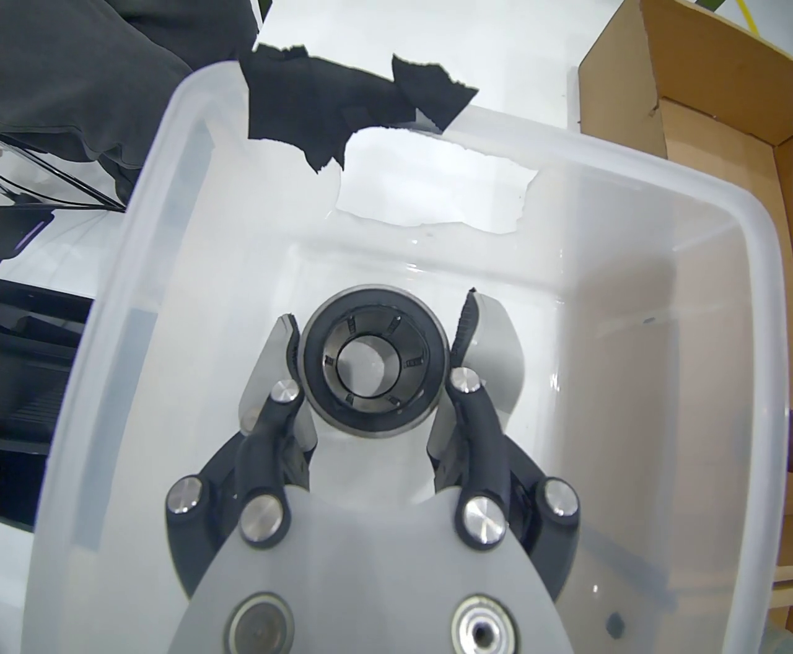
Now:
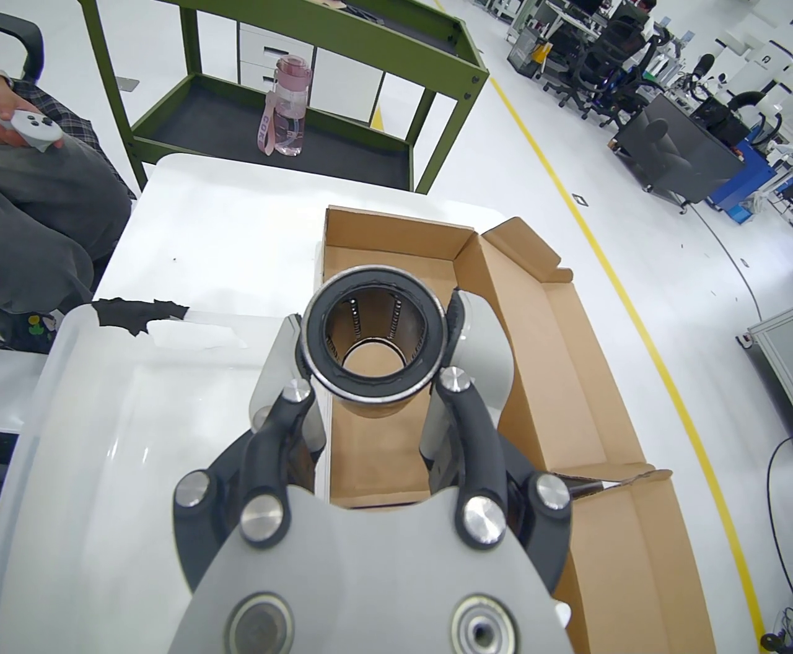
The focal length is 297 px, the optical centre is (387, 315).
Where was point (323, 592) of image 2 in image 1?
on the gripper
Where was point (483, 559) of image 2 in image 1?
on the gripper
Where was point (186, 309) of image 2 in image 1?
[468, 97]
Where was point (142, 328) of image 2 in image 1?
[337, 152]
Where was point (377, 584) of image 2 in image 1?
on the gripper
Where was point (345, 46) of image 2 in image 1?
out of view
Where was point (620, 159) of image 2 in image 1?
out of view
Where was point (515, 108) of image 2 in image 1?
out of view
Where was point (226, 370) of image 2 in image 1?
[431, 271]
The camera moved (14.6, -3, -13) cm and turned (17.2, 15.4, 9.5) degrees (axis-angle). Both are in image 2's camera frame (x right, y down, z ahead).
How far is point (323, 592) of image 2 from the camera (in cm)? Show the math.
Match in image 1: it moves with the camera, so can't triangulate
Depth ≈ 4.7 cm
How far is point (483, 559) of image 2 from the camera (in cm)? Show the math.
Match in image 1: it moves with the camera, so can't triangulate
Depth ≈ 5.2 cm
